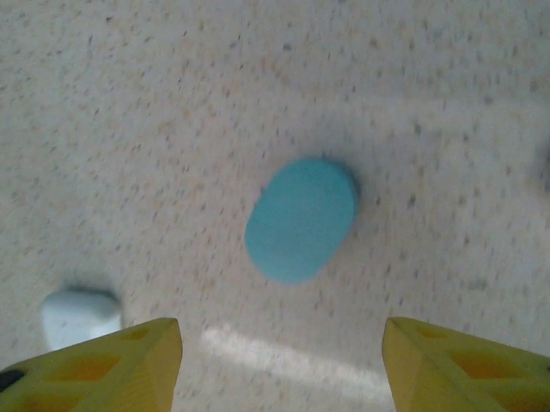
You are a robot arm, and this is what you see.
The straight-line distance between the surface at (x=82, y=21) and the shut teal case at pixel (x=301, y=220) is 17.9 centimeters.
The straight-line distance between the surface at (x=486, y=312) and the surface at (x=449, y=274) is 2.3 centimeters.
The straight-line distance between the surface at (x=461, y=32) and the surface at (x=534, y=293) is 11.3 centimeters.
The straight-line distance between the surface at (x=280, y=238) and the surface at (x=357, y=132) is 6.0 centimeters.
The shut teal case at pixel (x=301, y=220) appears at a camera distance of 14.4 centimeters.
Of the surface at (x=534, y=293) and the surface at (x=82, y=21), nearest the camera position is the surface at (x=534, y=293).
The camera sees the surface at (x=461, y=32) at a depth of 13.4 centimeters.
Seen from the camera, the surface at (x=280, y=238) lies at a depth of 15.0 centimeters.
